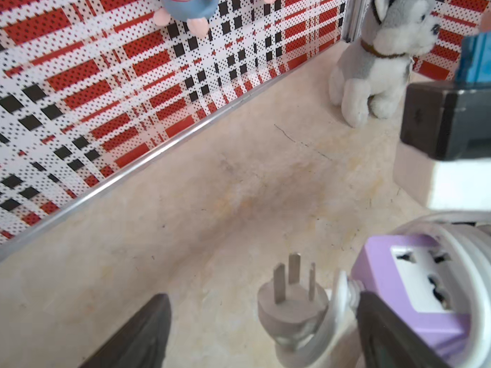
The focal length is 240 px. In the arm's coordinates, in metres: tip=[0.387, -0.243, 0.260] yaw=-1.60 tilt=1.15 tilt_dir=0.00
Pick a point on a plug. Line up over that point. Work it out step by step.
Plug: at (293, 306)
Where the gripper would land: (265, 315)
Offset right in the image ~ 0.013 m
Offset up in the image ~ 0.004 m
Image right, in the arm's axes = (cos(yaw), sin(yaw)) = (cos(-1.60), sin(-1.60)) = (-0.029, -1.000)
Image up, in the arm's axes = (-sin(yaw), cos(yaw)) = (1.000, -0.029)
Move = offset right * image right + offset up * image up = 0.013 * (-0.029, -1.000) + 0.004 * (1.000, -0.029) = (0.004, -0.013) m
New position = tip + move = (0.387, -0.243) + (0.004, -0.013) = (0.391, -0.256) m
Length of the move = sqrt(0.004**2 + (-0.013)**2) = 0.014 m
Lined up before moving (within 0.02 m)? 0.014 < 0.02, so yes
